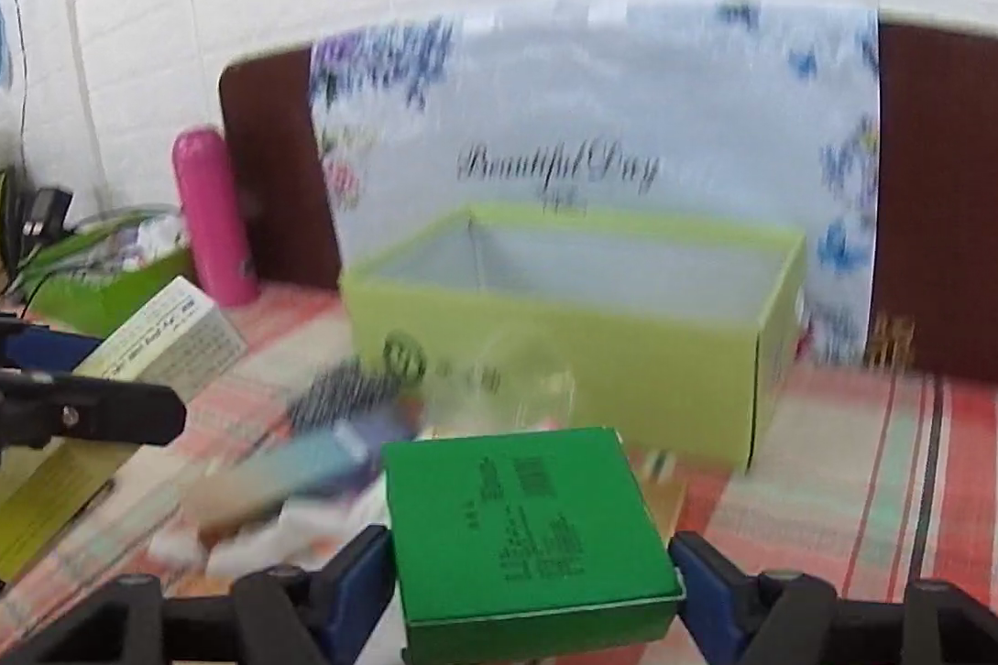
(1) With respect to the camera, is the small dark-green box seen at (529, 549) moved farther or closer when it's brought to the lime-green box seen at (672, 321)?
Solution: Farther
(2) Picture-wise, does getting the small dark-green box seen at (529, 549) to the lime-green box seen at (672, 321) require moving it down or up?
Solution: Up
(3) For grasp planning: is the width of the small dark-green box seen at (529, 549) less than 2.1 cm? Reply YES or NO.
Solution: NO
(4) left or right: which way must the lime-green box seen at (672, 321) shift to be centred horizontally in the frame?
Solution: Left
